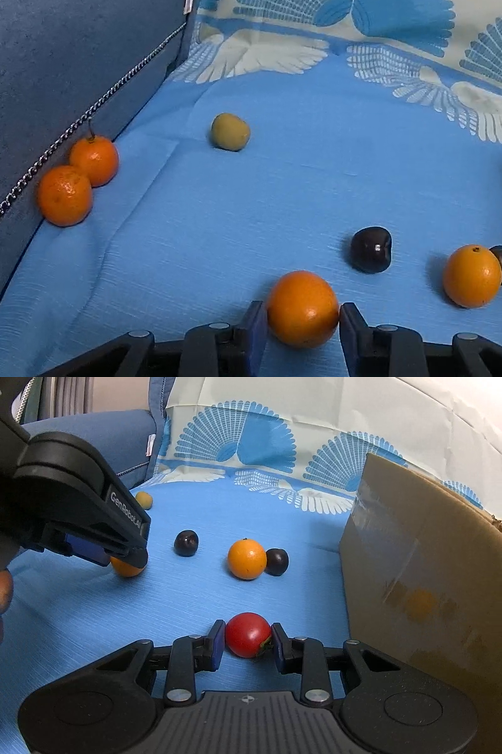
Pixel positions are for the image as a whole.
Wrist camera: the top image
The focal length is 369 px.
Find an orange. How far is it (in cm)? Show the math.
Pixel: (303, 308)
Edge pixels: (302, 270), (302, 348)
Apparent size = 348 - 270 = 78 px
Physical size ≈ 3.4 cm
Depth = focal length * physical size / apparent size = 369 * 3.4 / 78 = 16.1 cm
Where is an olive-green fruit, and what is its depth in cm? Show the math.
Pixel: (230, 131)
Edge pixels: (226, 150), (234, 114)
Apparent size = sqrt((234 - 226)^2 + (150 - 114)^2) = 37 px
Physical size ≈ 2.8 cm
Depth = focal length * physical size / apparent size = 369 * 2.8 / 37 = 27.9 cm
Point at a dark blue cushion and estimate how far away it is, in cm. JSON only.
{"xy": [20, 55], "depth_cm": 14.4}
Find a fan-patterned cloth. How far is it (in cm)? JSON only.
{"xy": [366, 0], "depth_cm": 39.6}
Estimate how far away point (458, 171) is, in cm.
30.9
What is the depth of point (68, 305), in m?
0.164
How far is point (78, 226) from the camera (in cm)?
20.6
